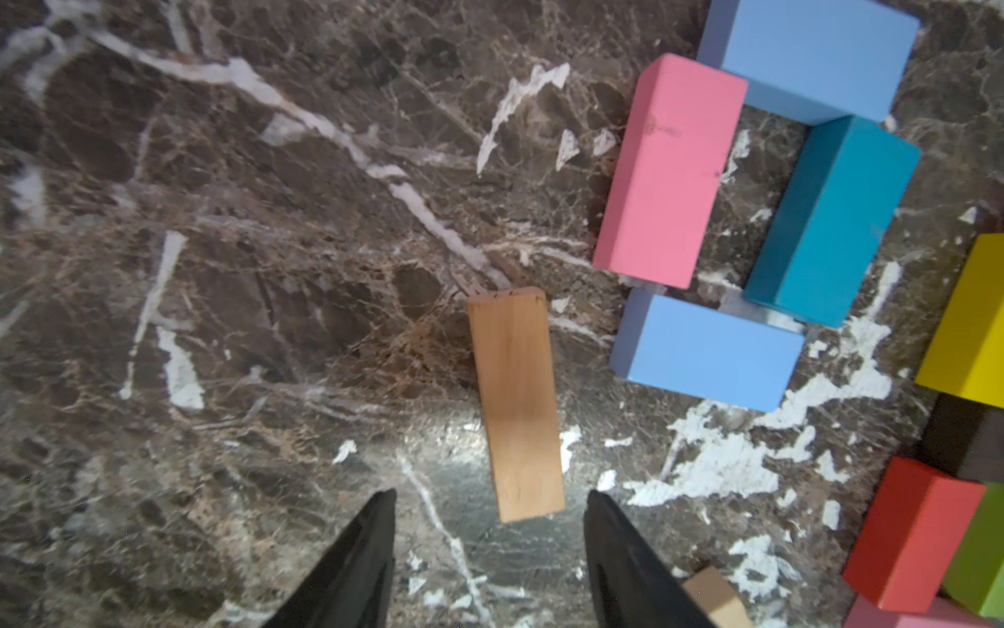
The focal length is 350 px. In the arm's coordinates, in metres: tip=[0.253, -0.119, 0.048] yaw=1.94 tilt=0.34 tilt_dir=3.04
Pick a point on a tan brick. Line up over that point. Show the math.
Tan brick: pixel (515, 402)
Going straight down, the gripper lands at: (475, 438)
Error right in the picture ≈ 0.012 m
Error up in the picture ≈ 0.020 m
Picture right, in the arm's axes = (cos(yaw), sin(yaw)) = (cos(1.94), sin(1.94)) = (-0.361, 0.933)
Picture up, in the arm's axes = (-sin(yaw), cos(yaw)) = (-0.933, -0.361)
Move = error right × picture right + error up × picture up = 0.012 × (-0.361, 0.933) + 0.020 × (-0.933, -0.361) = (-0.023, 0.004) m
New position = tip + move = (0.253, -0.119) + (-0.023, 0.004) = (0.230, -0.115) m
Length of the move = √((-0.023)² + 0.004²) = 0.023 m
Lined up before the move (within 0.02 m)? 0.023 ≥ 0.02, so no
